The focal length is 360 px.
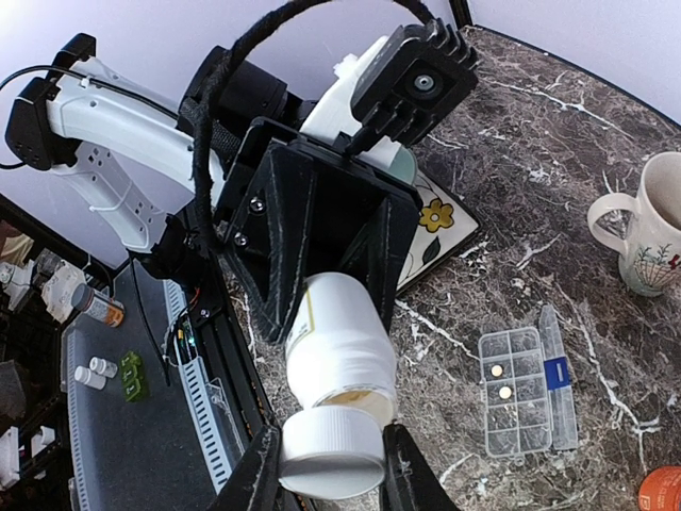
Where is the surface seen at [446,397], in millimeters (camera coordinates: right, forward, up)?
(121, 350, -148)

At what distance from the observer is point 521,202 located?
1.371 feet

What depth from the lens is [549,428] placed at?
0.932 ft

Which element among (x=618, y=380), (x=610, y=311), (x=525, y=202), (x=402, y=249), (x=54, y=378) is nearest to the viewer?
(x=402, y=249)

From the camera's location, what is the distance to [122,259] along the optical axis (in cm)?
74.7

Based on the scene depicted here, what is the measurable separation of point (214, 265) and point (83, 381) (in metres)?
0.349

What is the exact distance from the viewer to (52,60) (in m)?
0.422

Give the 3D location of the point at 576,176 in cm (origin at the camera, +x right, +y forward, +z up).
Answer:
(32.3, 39.7, 10.5)

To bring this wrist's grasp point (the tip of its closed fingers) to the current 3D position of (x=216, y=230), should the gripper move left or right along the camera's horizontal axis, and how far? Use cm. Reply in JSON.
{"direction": "left", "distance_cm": 6.3}

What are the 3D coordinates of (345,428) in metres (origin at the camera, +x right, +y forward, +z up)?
(0.003, 0.077, -0.039)

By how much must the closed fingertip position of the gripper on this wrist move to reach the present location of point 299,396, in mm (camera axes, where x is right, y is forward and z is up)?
(-10, 9, 10)

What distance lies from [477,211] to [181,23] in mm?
557

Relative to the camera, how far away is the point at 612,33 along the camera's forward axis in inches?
14.78

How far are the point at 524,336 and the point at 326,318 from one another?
12.53 inches

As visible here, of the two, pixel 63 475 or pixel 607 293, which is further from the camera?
pixel 63 475

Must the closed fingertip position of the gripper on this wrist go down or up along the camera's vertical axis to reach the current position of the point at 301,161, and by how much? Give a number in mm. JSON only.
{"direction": "up", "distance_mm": 93}

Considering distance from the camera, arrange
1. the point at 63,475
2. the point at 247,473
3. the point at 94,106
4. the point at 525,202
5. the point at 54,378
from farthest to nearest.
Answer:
the point at 54,378 > the point at 63,475 > the point at 525,202 > the point at 94,106 > the point at 247,473

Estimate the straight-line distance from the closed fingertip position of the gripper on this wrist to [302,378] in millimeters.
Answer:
20

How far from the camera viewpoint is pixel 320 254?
18.9 centimetres

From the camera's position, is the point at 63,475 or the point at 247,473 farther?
the point at 63,475

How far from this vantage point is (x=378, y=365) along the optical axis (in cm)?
9.7

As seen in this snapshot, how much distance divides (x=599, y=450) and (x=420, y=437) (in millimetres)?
189

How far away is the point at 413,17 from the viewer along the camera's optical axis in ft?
2.172

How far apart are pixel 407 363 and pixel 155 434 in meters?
0.402

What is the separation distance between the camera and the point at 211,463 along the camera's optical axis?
418 mm

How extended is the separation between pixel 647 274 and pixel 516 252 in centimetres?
15.9

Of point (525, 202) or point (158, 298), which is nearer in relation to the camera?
point (525, 202)
